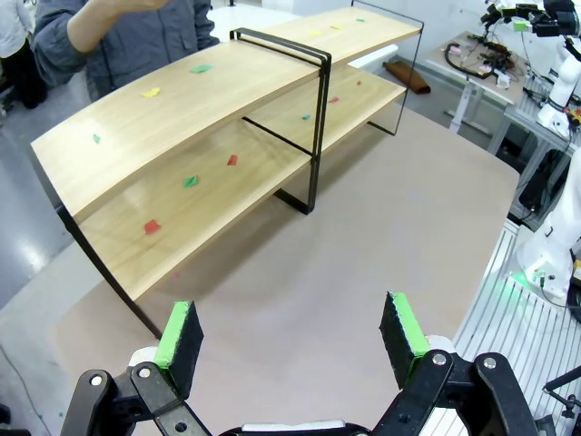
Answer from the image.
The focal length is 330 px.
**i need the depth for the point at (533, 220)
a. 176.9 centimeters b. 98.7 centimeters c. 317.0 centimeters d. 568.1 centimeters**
a.

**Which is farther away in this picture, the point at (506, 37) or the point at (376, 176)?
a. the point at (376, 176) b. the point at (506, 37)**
b.

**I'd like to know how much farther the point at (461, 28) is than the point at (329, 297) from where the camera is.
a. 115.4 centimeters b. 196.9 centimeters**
b.

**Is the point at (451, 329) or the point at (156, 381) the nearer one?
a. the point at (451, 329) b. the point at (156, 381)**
b.

